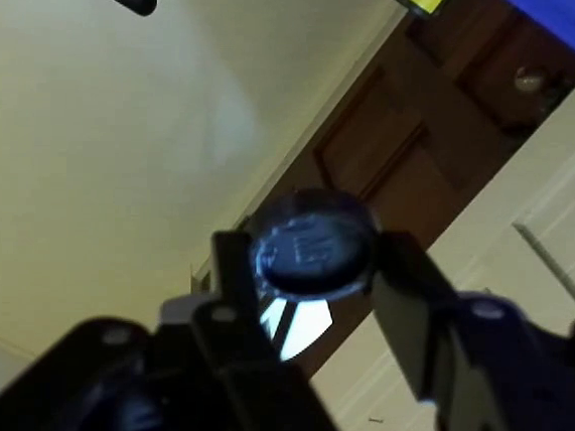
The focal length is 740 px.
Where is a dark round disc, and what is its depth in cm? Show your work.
Location: (311, 230)
Edge pixels: (251, 249), (375, 239)
Span in the image = √((375 - 251)² + (249 - 239)²) = 124 px
True span ≈ 2.8 cm
Depth = focal length × true span / span in the image = 740 × 2.8 / 124 = 16.7 cm
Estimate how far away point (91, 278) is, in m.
2.25
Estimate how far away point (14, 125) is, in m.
2.03
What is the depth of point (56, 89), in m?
1.98
